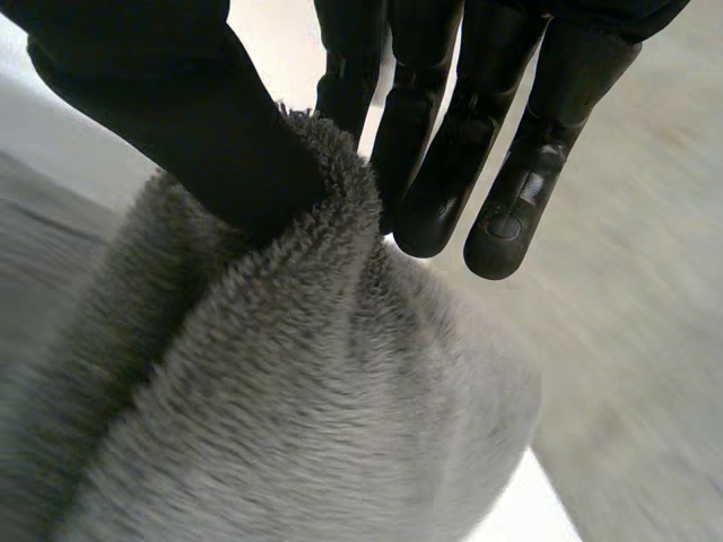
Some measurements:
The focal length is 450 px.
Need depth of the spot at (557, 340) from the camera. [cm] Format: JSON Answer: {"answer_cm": 64.5}
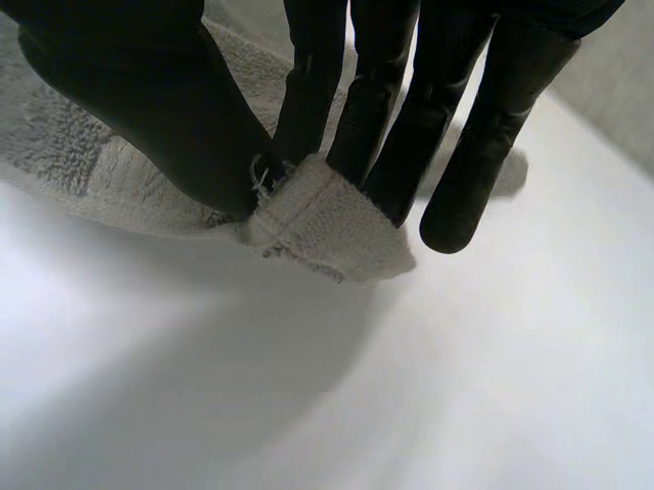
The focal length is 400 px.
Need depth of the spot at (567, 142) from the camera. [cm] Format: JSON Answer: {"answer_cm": 53.7}
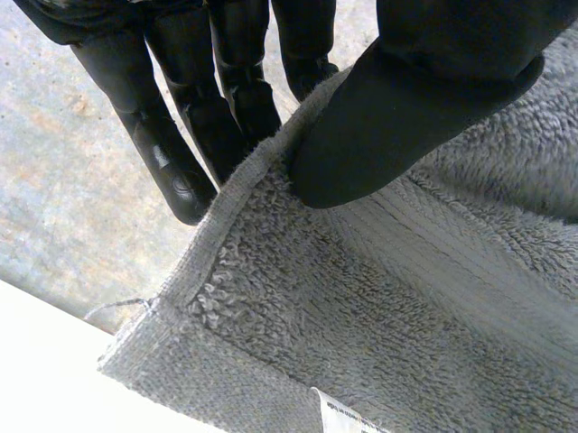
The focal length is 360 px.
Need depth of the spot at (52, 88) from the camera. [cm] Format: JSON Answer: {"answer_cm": 57.7}
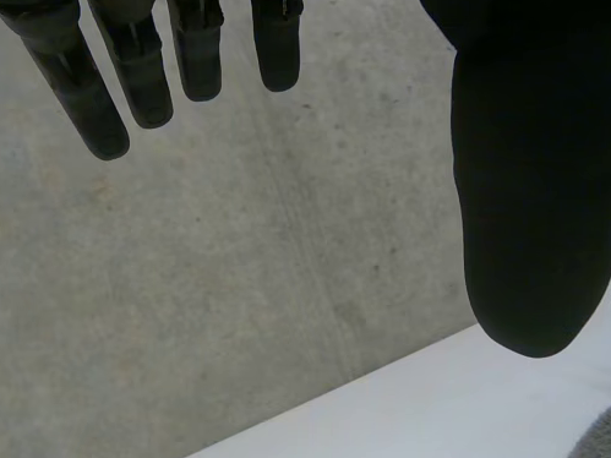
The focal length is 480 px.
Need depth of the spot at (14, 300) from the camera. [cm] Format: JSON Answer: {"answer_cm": 62.6}
